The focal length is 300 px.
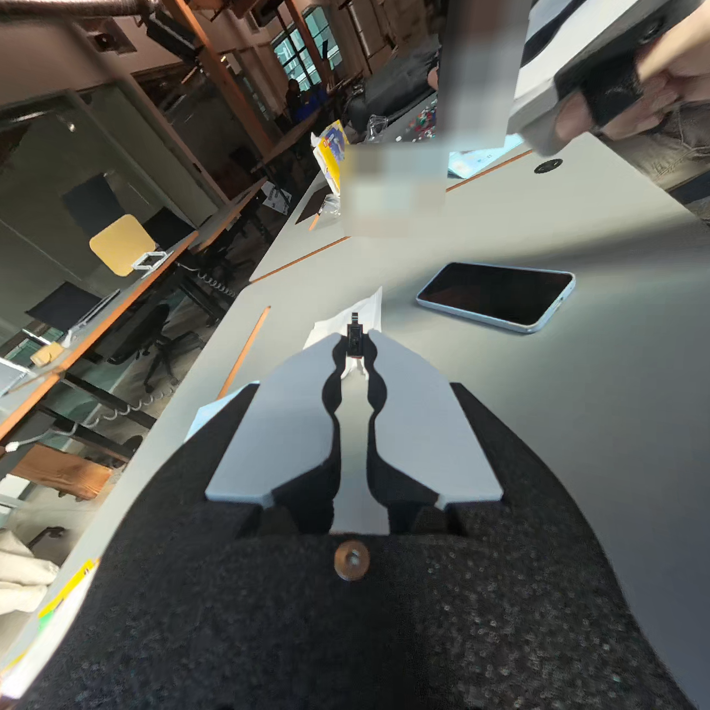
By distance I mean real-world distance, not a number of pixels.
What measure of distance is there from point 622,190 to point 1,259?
14.594 ft

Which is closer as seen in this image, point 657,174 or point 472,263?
point 472,263

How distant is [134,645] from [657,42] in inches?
11.20

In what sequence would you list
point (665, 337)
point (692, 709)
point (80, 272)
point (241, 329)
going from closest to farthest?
1. point (692, 709)
2. point (665, 337)
3. point (241, 329)
4. point (80, 272)

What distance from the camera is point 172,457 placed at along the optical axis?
7.2 cm

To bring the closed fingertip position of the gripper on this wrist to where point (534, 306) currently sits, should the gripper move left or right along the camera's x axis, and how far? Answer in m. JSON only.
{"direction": "right", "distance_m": 0.167}

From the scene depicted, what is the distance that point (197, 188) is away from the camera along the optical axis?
4.98 m

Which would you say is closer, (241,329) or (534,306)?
(534,306)

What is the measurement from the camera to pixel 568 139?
0.19 m

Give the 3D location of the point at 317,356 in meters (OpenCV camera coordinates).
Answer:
(-0.014, 0.000, 0.108)

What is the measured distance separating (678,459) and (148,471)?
0.59m

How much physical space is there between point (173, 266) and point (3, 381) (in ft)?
3.66

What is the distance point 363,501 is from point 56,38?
6232mm

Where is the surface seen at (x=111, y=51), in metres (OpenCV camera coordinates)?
(-3.330, -4.143, 4.067)

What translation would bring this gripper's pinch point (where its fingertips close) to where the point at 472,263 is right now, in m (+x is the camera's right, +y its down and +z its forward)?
(0.145, -0.103, 0.220)

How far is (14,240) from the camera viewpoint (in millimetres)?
2907

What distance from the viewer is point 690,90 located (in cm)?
17.9

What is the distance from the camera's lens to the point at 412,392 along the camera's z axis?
91mm

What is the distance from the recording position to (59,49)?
3566 millimetres

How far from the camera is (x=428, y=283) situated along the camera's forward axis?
1.261 feet

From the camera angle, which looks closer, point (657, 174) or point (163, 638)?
point (163, 638)

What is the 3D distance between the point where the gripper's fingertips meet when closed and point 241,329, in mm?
551

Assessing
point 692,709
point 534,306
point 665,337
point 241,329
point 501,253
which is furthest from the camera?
point 241,329

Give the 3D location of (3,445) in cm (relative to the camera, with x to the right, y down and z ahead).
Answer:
(-136.5, 35.2, 115.6)

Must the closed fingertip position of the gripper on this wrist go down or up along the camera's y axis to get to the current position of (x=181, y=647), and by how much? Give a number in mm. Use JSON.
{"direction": "down", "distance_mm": 49}

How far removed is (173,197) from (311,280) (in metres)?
5.28

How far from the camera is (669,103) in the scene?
0.607ft
